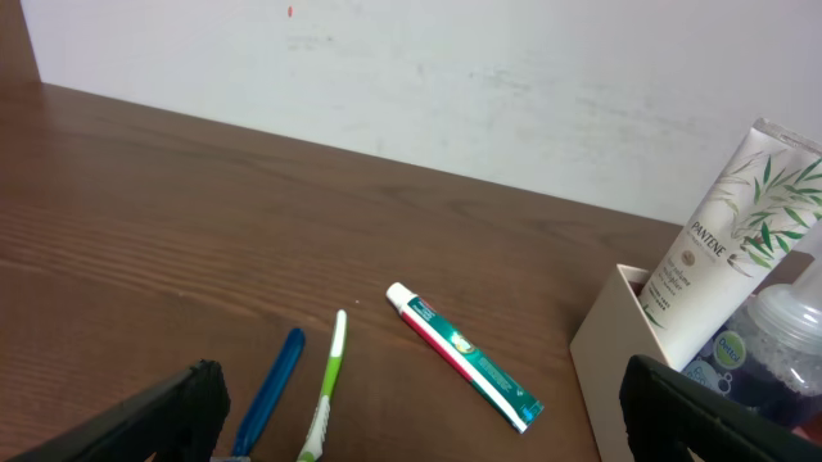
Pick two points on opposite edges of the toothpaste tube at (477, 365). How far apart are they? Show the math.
True span ≈ 14.4 cm
Edges: (393, 284), (532, 419)
Span in the image = √((532 − 393)² + (419 − 284)²) = 194 px
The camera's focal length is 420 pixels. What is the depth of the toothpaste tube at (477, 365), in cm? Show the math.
Depth = focal length × true span ÷ span in the image = 420 × 14.4 ÷ 194 = 31.2 cm
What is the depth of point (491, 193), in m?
0.589
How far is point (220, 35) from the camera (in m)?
0.540
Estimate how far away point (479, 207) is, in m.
0.543
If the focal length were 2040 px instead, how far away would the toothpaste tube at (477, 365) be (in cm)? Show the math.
Depth = focal length × true span ÷ span in the image = 2040 × 14.4 ÷ 194 = 151.4 cm
